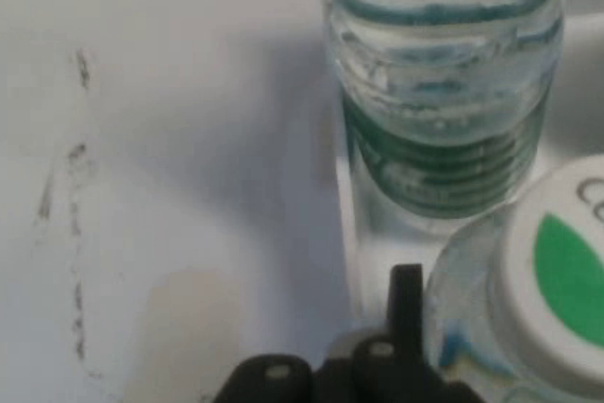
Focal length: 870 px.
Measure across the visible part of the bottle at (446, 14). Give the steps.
Real size ≈ 5.6 cm
Edges: (325, 14), (561, 14)
Apparent size = 561 − 325 = 236 px
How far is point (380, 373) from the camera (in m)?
0.12
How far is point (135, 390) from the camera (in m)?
0.30
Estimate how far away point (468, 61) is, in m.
0.20
